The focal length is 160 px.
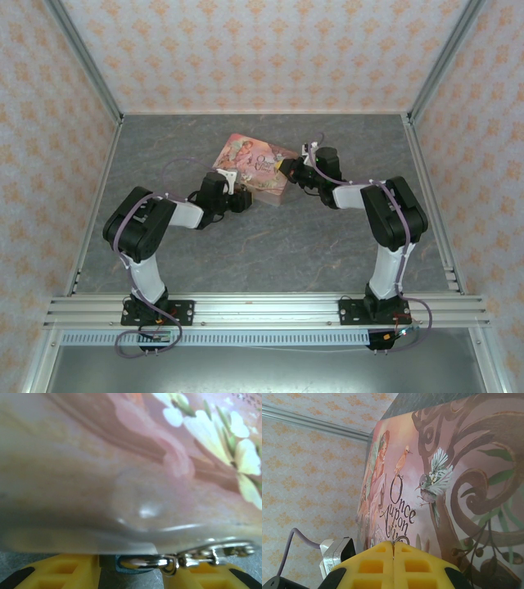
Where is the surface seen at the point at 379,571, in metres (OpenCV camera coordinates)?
(-0.007, 0.037, 0.072)

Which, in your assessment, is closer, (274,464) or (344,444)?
(274,464)

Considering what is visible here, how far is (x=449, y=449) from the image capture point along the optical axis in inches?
3.49

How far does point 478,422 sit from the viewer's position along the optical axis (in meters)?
0.073

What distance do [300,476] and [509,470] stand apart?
726 millimetres

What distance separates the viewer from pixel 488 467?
0.218 feet

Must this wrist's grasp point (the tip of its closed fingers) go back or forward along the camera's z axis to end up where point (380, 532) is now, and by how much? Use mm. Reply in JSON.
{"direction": "forward", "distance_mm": 78}

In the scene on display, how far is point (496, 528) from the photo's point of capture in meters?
0.060

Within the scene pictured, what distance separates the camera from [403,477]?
0.137 meters

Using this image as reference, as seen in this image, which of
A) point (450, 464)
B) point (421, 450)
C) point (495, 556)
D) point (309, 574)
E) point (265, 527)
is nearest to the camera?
point (495, 556)

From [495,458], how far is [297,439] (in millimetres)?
757

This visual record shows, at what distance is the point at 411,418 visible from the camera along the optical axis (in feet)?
0.444

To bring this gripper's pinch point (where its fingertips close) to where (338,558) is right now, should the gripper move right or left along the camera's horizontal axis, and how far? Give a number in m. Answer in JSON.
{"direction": "left", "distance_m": 0.067}

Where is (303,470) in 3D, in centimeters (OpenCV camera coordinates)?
(-37.2, -7.8, 65.2)

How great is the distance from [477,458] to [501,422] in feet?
0.053

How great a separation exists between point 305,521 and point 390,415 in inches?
20.52

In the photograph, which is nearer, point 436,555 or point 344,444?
point 436,555

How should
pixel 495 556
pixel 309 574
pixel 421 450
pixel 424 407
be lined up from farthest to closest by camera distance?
pixel 309 574, pixel 424 407, pixel 421 450, pixel 495 556

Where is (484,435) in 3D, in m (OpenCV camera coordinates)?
(0.040, -0.024, 0.070)

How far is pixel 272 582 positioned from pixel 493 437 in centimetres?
29.0

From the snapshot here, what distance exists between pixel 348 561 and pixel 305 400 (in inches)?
25.54

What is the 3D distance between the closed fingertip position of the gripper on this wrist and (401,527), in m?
0.037

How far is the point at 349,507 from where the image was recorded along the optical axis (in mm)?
715

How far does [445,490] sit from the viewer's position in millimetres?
89

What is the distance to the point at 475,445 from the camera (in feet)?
0.240

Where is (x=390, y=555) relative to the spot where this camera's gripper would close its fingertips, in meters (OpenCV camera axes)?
(-0.002, -0.005, -0.019)

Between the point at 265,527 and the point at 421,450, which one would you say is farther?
the point at 265,527
